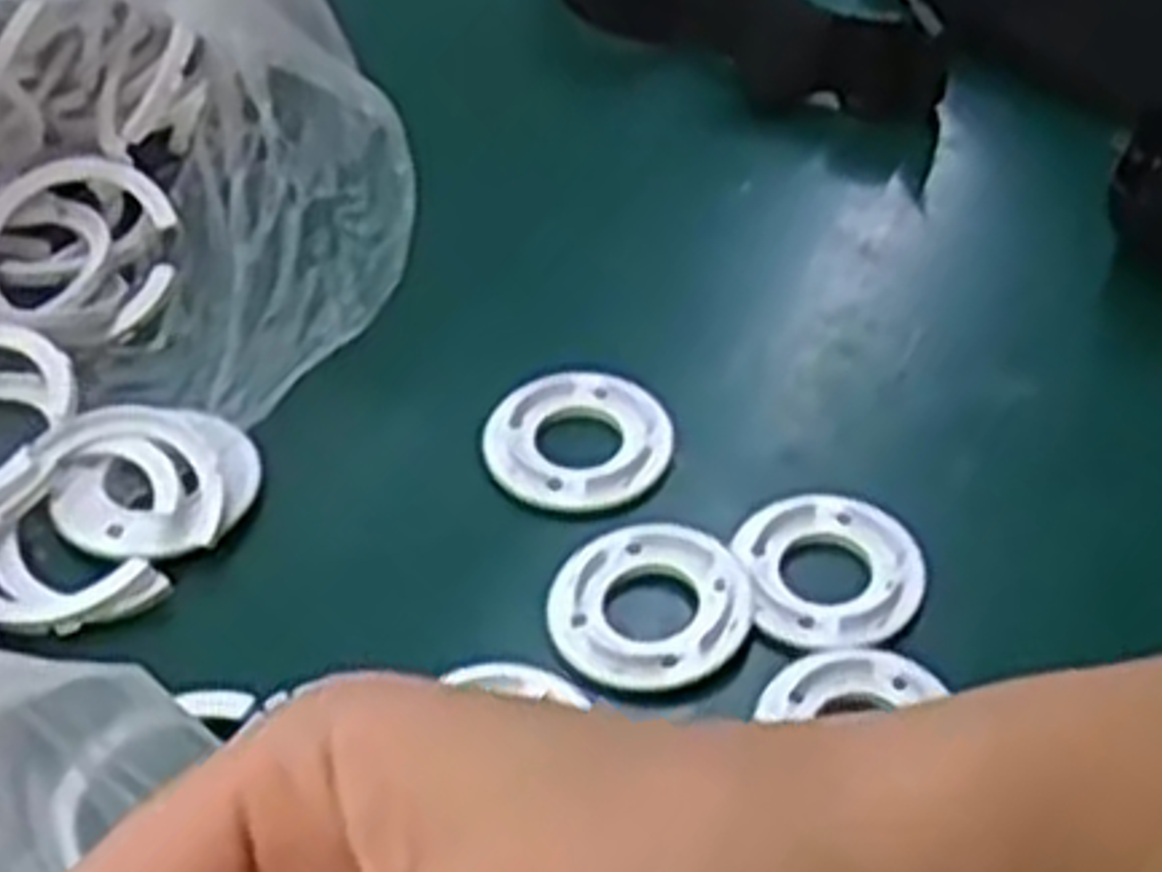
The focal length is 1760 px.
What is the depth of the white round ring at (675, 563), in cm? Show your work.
Edges: (545, 609), (752, 609)
Physical size ≈ 4.6 cm
Apparent size = 752 - 545 = 207 px
Depth = focal length * physical size / apparent size = 1760 * 4.6 / 207 = 39.1 cm
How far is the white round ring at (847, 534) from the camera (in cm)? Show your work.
Edges: (738, 561), (925, 561)
Physical size ≈ 4.3 cm
Apparent size = 925 - 738 = 187 px
Depth = focal length * physical size / apparent size = 1760 * 4.3 / 187 = 40.5 cm
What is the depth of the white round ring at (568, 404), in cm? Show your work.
Edges: (480, 444), (674, 442)
Physical size ≈ 4.7 cm
Apparent size = sqrt((674 - 480)^2 + (444 - 442)^2) = 194 px
Depth = focal length * physical size / apparent size = 1760 * 4.7 / 194 = 42.6 cm
